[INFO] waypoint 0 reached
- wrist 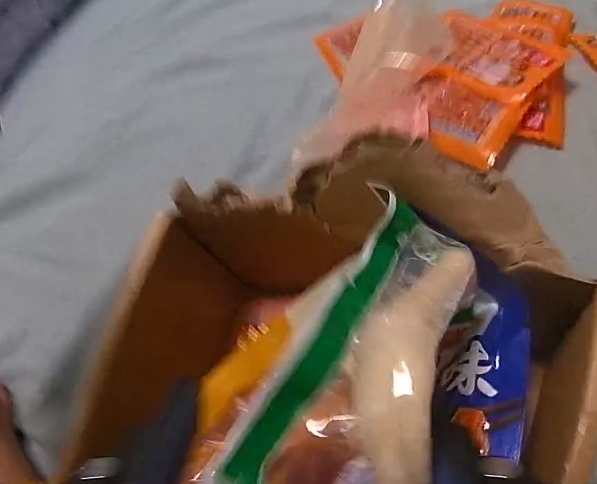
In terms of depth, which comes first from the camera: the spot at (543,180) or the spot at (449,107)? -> The closer one is the spot at (543,180).
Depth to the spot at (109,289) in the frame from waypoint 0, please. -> Roughly 0.292 m.
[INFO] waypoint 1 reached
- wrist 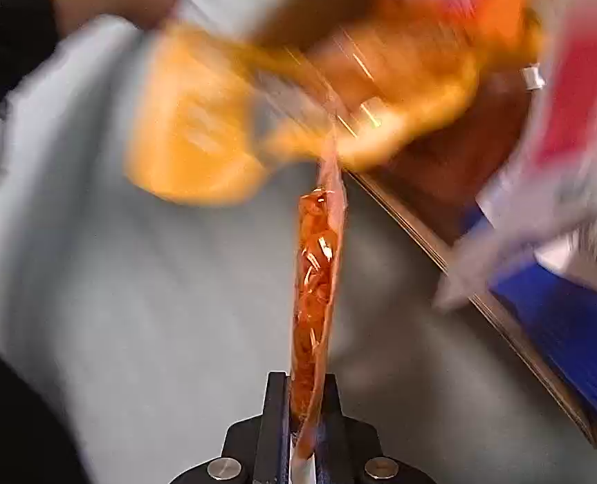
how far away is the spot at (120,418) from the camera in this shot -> About 0.185 m.
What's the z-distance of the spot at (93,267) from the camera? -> Its depth is about 0.220 m.
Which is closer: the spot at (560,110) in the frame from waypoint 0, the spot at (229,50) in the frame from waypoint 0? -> Pretty sure it's the spot at (560,110) in the frame from waypoint 0.
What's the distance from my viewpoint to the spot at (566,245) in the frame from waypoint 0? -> Estimated at 0.187 m.
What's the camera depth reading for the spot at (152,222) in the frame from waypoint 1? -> The spot at (152,222) in the frame from waypoint 1 sits about 0.202 m away.
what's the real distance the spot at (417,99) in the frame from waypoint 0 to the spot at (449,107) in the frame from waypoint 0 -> Roughly 0.022 m in a straight line.
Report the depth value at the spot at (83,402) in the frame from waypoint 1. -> That's 0.202 m.
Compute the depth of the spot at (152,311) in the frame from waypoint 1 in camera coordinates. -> Around 0.187 m.
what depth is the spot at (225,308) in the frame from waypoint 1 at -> I'd estimate 0.166 m.
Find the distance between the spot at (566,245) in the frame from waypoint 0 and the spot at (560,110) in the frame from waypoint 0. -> About 0.100 m apart.
